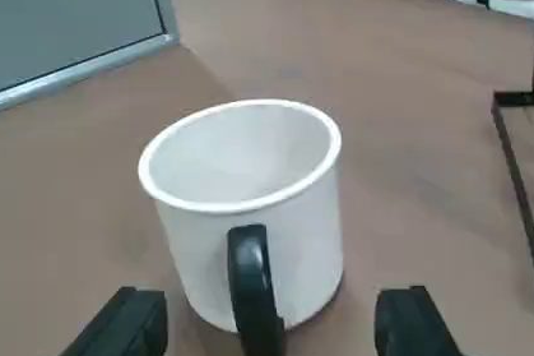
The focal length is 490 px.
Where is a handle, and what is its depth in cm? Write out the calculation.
Location: (260, 328)
Edges: (233, 302), (273, 295)
Apparent span = sqrt((273 - 233)^2 + (302 - 295)^2) = 41 px
Physical span ≈ 1.5 cm
Depth = focal length * physical span / apparent span = 490 * 1.5 / 41 = 17.9 cm
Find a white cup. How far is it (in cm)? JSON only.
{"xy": [238, 176], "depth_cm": 28.9}
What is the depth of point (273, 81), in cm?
51.0
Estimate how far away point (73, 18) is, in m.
0.548
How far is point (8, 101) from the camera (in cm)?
51.7
